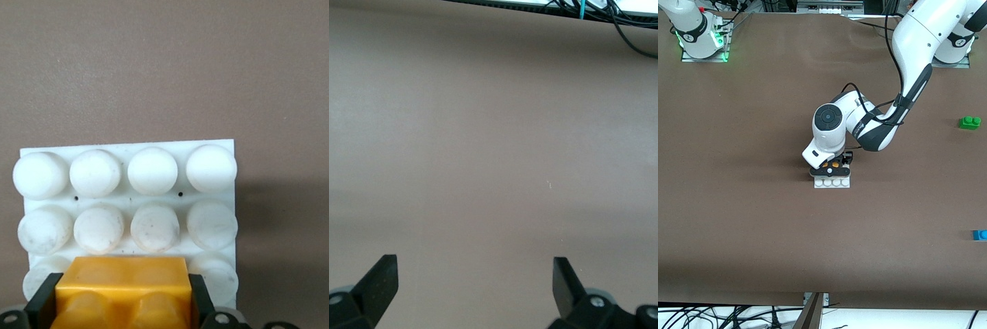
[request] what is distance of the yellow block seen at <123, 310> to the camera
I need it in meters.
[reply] It's about 0.132 m away.
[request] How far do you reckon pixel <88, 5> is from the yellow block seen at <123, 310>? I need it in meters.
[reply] I get 0.168 m.
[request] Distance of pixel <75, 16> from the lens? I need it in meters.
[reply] Roughly 0.177 m from the viewpoint.
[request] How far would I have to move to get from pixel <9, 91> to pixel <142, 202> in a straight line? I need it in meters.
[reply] Roughly 0.106 m in a straight line.
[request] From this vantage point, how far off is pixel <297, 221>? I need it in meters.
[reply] That's 0.189 m.
